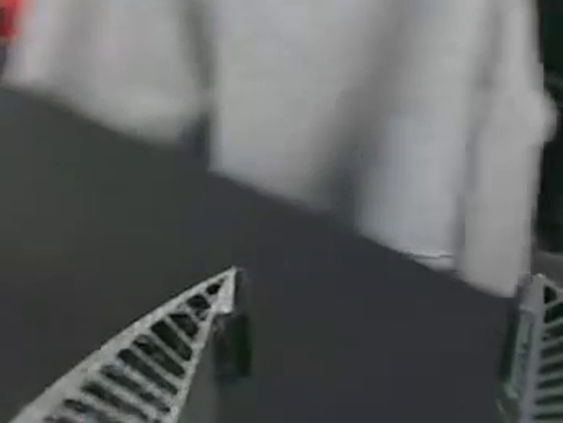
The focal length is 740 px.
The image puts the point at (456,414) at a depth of 49 cm.
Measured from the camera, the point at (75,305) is 52 cm away.
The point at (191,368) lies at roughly 11 cm from the camera.
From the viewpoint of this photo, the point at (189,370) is 11 cm away.
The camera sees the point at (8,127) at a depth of 67 cm.
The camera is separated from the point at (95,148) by 66 cm.
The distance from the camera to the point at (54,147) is 65 cm.
